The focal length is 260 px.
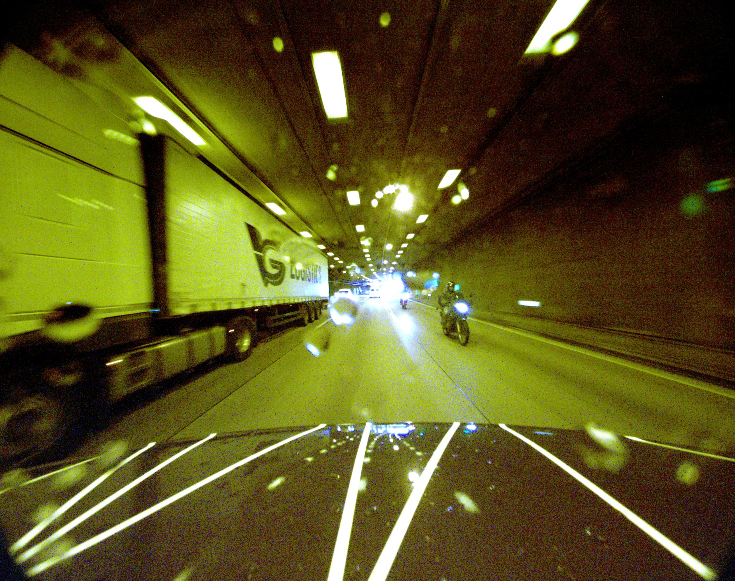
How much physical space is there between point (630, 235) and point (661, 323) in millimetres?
2104

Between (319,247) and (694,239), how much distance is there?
1692cm

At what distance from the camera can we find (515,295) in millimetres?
11461

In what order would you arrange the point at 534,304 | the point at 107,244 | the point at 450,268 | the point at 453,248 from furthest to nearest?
the point at 450,268, the point at 453,248, the point at 534,304, the point at 107,244

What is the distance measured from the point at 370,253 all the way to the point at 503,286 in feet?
46.9

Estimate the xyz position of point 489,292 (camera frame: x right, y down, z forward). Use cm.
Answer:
(663, 9, 1396)

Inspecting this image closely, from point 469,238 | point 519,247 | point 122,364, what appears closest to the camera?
point 122,364

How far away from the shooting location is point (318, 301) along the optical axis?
1388 cm

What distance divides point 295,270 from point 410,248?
1347 cm

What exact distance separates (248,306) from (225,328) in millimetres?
761

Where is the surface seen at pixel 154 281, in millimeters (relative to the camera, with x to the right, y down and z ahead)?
(-3001, -129, 3697)

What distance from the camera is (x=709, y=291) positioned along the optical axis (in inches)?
186

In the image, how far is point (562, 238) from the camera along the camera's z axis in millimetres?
8367

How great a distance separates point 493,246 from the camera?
515 inches

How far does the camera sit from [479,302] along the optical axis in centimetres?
1544

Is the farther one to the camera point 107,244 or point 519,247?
point 519,247

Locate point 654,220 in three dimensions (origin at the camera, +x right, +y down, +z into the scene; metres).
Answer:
(6.24, -1.51, 5.59)

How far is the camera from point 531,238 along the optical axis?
1001cm

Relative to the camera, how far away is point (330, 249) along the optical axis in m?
21.0

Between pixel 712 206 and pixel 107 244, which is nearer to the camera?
pixel 107 244

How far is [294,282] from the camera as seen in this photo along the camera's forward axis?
9901 millimetres

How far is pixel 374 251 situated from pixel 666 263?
19.4 m

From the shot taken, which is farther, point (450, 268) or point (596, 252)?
point (450, 268)
